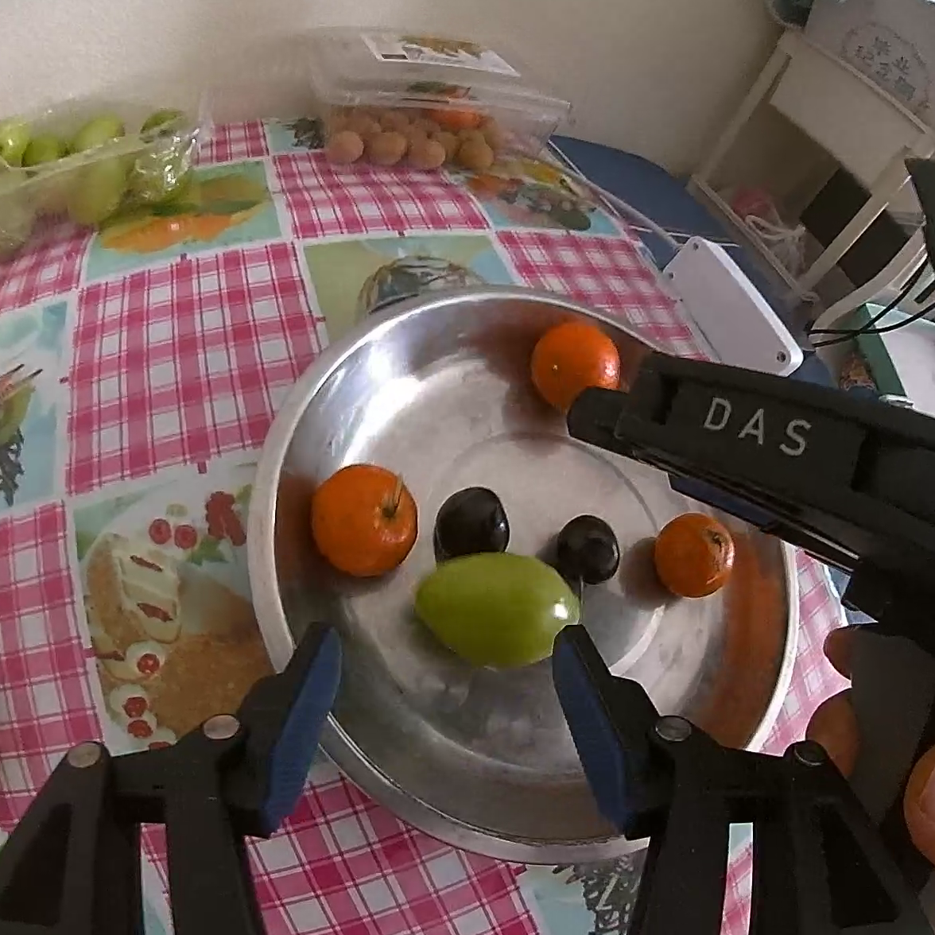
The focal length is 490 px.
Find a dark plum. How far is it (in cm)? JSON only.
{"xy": [471, 523], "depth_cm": 17.0}
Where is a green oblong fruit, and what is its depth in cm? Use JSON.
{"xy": [497, 606], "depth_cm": 14.9}
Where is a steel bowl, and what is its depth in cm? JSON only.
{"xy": [426, 394], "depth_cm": 20.8}
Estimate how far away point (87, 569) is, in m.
0.148
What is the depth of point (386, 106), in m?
0.225
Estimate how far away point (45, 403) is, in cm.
16.5
